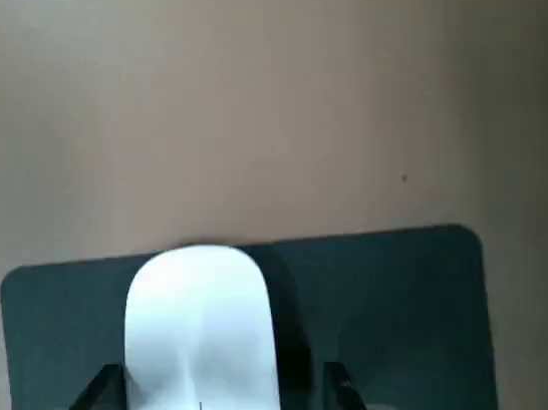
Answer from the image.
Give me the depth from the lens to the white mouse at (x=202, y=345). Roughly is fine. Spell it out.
Fourteen centimetres
